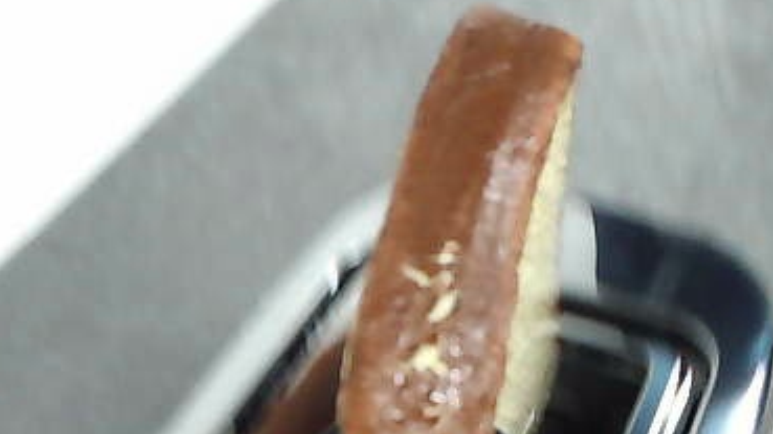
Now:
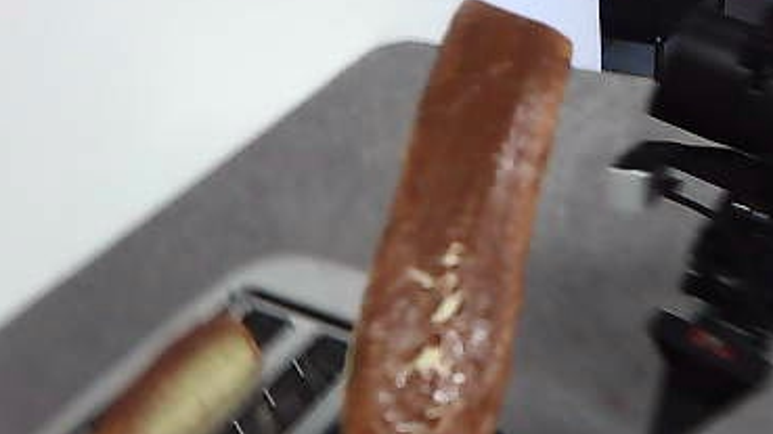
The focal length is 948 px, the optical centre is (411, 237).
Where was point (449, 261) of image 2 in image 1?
moved
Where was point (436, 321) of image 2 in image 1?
moved
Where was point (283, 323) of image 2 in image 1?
hidden
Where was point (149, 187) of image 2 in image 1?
[133, 92]
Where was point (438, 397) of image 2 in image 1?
moved
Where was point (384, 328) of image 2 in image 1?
moved
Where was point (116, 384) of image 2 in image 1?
out of view
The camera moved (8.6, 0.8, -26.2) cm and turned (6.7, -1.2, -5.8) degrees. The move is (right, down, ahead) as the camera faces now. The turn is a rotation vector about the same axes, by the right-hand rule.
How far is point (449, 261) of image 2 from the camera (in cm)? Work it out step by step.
In image 1: it moved, so can't triangulate
Depth ~ 9.5 cm
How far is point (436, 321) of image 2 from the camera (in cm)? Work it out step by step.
In image 1: it moved, so can't triangulate
Depth ~ 9.3 cm
